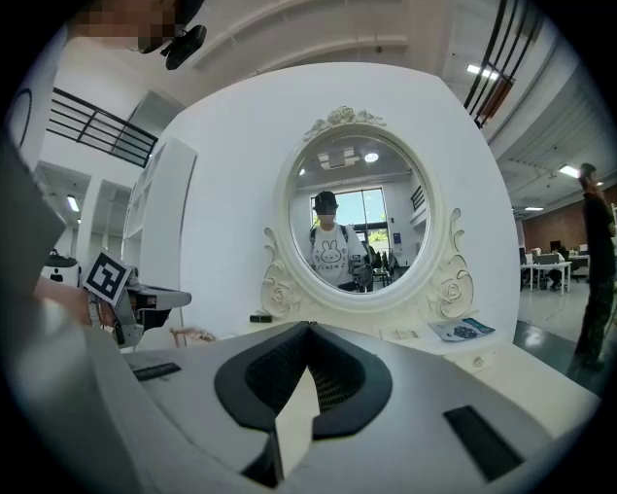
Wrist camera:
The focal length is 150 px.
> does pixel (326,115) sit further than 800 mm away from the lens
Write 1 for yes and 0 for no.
0
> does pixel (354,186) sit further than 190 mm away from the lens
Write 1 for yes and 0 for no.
1
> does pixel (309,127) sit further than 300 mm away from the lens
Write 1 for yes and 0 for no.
1
